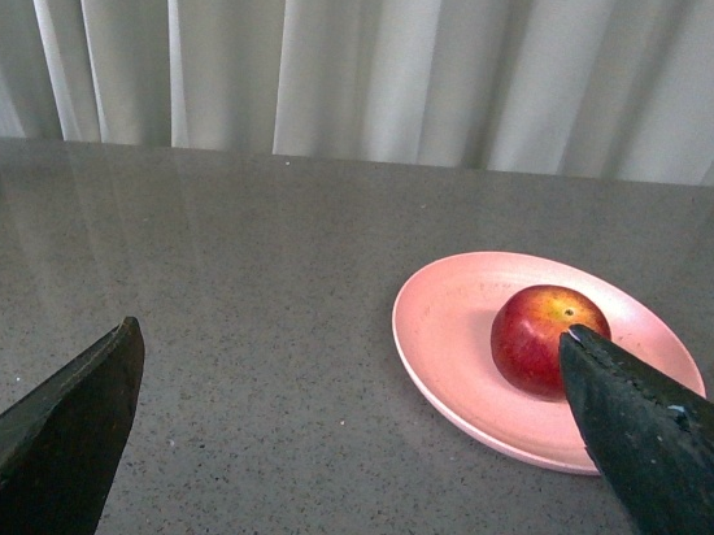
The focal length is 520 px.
Should the camera pan right to bring the apple to the centre of the shot? -> Yes.
Which vertical line of a 3x3 composition grid lies closer to the apple: left or right? -> Right.
